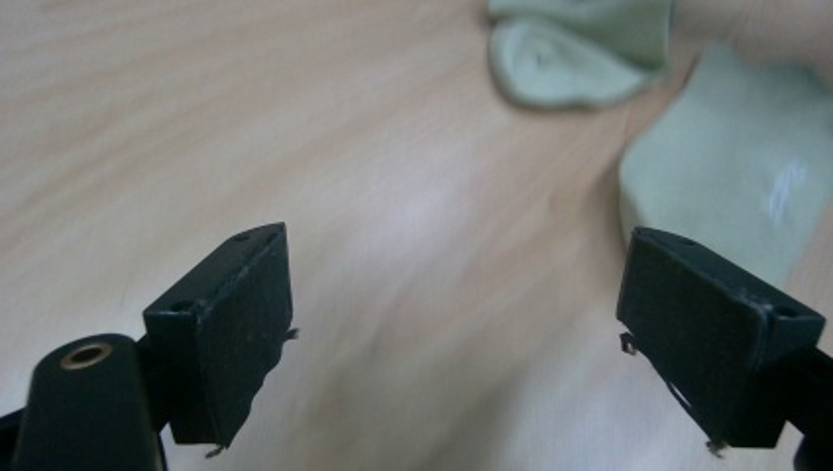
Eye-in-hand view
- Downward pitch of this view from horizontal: 56°
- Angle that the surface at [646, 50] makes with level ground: 68°
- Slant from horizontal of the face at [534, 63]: 1°
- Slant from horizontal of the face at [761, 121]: 1°
